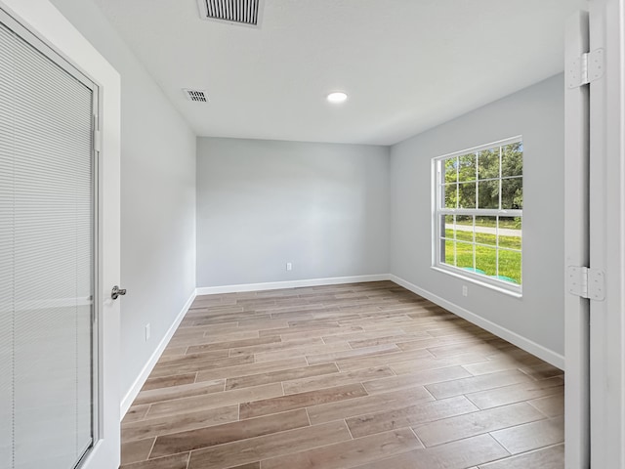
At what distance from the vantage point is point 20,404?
0.81 m

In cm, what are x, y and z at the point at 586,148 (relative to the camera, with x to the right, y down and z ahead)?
(95, -30, 90)

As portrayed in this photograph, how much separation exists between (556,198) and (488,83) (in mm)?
1166

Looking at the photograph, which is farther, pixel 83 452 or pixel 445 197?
pixel 445 197

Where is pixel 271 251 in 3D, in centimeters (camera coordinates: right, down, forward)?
(-68, 29, 438)

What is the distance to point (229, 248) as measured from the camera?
421 centimetres

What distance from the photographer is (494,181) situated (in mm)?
2861

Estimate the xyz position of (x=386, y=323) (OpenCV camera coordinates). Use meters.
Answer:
(0.86, 1.05, 3.05)

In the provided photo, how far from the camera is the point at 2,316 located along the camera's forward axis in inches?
29.2

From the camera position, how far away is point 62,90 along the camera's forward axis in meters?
0.97

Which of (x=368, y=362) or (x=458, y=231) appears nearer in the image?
(x=368, y=362)

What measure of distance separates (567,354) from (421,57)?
6.61 ft

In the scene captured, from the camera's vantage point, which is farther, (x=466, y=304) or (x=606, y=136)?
(x=466, y=304)

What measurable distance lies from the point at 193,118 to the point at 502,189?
144 inches

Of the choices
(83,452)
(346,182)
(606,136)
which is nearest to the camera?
(606,136)

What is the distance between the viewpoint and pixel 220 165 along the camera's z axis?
13.4 ft

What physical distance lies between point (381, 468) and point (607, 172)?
1.59 metres

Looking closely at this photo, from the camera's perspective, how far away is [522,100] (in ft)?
7.99

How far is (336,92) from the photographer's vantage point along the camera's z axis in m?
2.52

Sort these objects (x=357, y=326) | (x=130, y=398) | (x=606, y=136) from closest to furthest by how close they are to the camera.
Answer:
(x=606, y=136) → (x=130, y=398) → (x=357, y=326)

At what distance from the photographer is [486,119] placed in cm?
280

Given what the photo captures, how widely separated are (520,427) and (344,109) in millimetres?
3080

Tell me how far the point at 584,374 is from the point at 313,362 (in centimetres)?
178
